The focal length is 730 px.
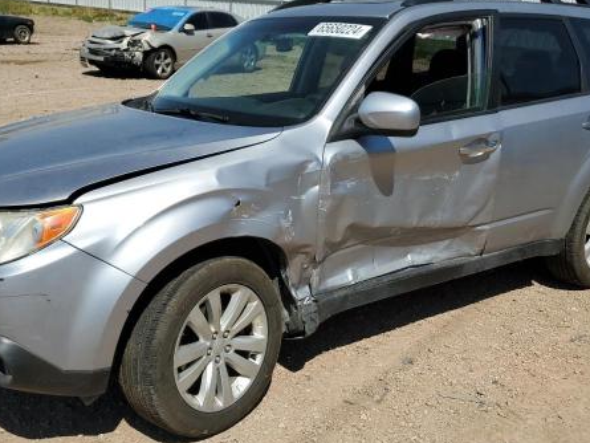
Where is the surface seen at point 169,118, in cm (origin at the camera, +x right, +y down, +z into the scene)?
(-63, -52, 365)

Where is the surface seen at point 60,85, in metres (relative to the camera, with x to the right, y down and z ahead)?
(-4.62, -2.67, 14.23)

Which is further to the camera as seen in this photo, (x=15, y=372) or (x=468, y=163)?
(x=468, y=163)

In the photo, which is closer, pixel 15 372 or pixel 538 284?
pixel 15 372

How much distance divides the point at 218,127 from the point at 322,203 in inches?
23.9

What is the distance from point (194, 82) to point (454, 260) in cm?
179

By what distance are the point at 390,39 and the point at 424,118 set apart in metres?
0.44

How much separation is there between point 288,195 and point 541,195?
1908 millimetres

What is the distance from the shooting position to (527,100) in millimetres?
4243

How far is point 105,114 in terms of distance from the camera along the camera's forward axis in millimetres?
3935

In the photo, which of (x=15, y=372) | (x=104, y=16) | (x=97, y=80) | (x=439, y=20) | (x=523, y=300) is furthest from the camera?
(x=104, y=16)

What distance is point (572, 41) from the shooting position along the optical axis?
461 centimetres

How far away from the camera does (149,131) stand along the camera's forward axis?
11.1 ft

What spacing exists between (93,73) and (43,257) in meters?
14.9

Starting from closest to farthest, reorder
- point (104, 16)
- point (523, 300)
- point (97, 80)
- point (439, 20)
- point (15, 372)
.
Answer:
point (15, 372)
point (439, 20)
point (523, 300)
point (97, 80)
point (104, 16)

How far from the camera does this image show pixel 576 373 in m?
3.89

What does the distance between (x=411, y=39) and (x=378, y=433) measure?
1.97 meters

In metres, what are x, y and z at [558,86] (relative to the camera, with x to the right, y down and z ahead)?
(1.61, -0.82, 4.46)

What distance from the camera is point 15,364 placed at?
2.68 meters

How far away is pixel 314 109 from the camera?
3428mm

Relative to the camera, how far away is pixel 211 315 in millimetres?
3049

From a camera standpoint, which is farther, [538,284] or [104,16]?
[104,16]

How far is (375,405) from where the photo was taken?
3509 millimetres
